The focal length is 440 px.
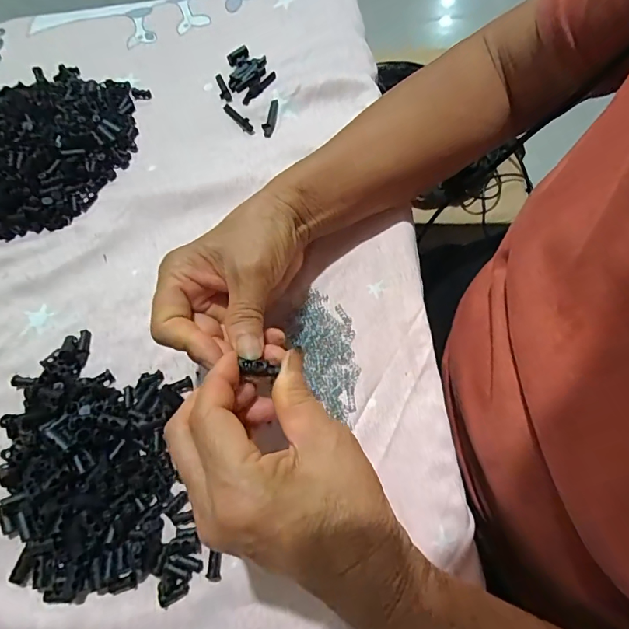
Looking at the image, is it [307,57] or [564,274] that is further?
[307,57]

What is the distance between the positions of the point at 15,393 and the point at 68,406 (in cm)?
5.4

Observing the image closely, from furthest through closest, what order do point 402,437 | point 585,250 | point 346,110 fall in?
point 346,110 > point 402,437 > point 585,250

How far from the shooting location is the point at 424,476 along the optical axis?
0.293 metres

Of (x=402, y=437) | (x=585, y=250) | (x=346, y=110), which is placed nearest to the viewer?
(x=585, y=250)

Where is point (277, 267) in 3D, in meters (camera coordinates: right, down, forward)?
(-0.022, -0.029, 0.265)

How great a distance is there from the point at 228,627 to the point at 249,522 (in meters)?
0.139

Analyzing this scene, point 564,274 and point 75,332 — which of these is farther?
point 75,332

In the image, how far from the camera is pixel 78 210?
0.365 meters

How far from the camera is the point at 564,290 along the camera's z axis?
0.788ft

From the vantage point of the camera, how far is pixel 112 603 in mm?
286

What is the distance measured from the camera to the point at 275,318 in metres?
0.329

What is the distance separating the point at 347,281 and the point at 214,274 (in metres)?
0.112

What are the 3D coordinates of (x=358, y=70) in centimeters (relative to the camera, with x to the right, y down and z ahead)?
(4.2, -23.1, 39.5)

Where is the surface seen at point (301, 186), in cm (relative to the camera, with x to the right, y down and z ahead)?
(-0.9, -8.9, 29.5)

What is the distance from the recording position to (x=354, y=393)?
313 millimetres

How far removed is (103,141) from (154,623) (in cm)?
35.8

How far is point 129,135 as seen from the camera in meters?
0.382

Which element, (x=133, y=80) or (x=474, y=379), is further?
(x=133, y=80)

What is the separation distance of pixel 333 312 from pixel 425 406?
0.092 m

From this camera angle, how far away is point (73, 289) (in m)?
0.350

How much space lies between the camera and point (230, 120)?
38.8 cm

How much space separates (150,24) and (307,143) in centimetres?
22.2
